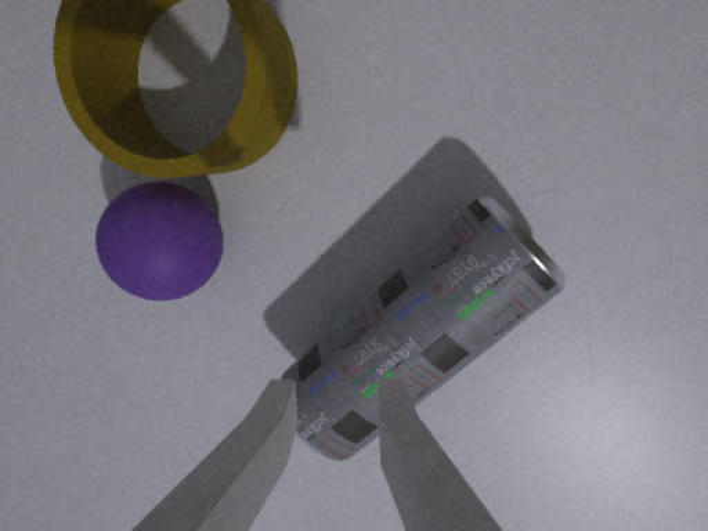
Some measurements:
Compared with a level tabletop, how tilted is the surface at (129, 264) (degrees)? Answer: 10
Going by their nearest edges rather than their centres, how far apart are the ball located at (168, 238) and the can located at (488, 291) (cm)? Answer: 5.8
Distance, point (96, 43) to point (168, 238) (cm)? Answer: 9.2
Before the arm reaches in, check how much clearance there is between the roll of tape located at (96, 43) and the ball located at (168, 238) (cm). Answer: 0.4
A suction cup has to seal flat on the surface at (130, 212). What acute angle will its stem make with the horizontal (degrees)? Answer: 53
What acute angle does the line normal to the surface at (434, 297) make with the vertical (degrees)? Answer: 24
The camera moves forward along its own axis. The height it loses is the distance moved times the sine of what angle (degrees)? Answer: 74
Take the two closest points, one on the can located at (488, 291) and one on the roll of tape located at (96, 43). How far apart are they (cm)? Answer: 8.4
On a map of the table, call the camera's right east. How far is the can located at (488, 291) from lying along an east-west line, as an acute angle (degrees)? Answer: 45
